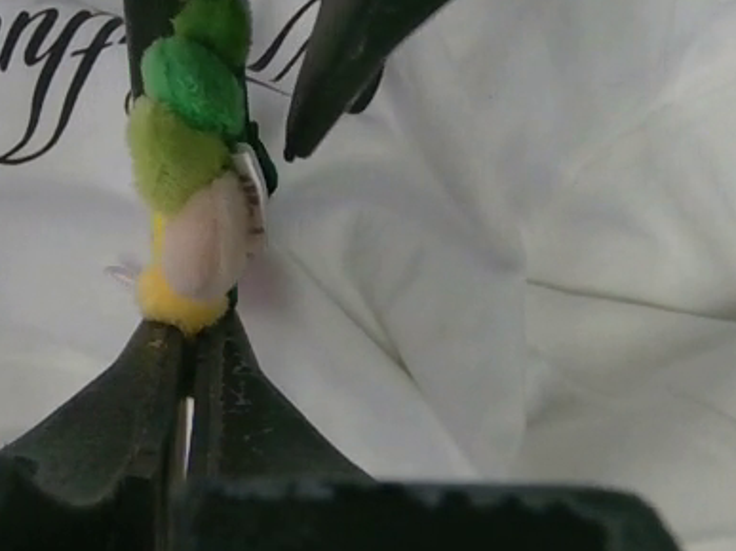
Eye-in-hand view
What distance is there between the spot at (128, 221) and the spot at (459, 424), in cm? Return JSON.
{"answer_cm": 10.5}
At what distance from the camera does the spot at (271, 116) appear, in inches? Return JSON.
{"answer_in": 8.8}
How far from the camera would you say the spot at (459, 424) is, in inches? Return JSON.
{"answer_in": 7.6}
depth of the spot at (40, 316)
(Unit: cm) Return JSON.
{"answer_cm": 22.8}
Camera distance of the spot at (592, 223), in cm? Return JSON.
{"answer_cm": 22.0}
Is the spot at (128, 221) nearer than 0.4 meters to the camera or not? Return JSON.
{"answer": true}
